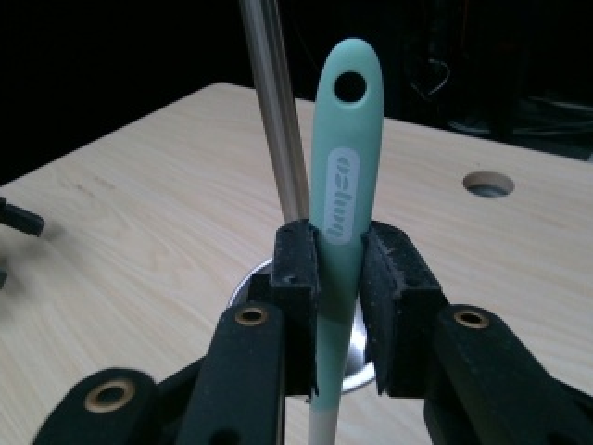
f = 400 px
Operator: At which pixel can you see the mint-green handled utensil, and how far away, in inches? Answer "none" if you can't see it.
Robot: (341, 186), 3.5 in
